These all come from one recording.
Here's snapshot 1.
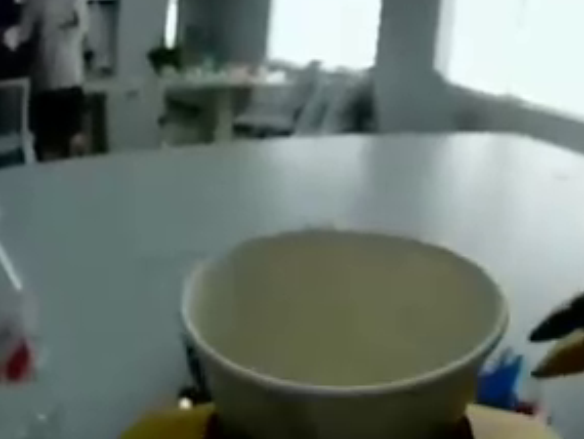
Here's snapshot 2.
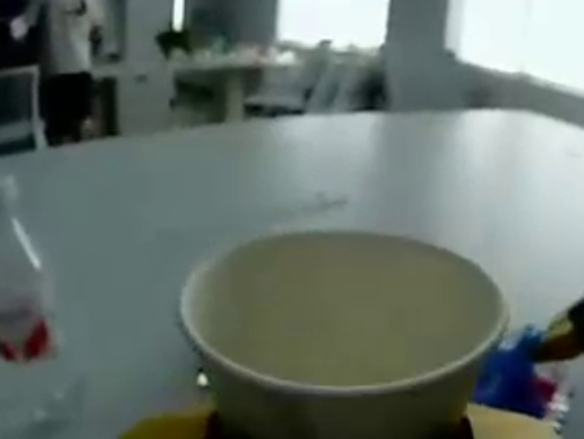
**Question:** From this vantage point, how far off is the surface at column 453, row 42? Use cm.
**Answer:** 270.1 centimetres

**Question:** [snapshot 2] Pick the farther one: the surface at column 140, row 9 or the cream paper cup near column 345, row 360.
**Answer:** the surface at column 140, row 9

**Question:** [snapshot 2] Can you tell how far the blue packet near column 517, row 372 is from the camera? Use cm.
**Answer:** 28.0 centimetres

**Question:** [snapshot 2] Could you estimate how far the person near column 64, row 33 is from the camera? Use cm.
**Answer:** 218.1 centimetres

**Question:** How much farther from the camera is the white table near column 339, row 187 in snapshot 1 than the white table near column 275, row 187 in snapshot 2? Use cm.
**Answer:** 15.2 centimetres

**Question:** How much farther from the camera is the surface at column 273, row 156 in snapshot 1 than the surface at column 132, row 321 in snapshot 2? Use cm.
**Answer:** 71.0 centimetres

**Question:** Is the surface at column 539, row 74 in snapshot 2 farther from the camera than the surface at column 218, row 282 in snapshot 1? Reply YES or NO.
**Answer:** YES

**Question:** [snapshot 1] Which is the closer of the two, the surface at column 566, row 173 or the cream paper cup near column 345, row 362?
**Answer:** the cream paper cup near column 345, row 362

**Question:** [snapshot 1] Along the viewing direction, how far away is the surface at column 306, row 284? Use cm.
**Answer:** 12.4 centimetres

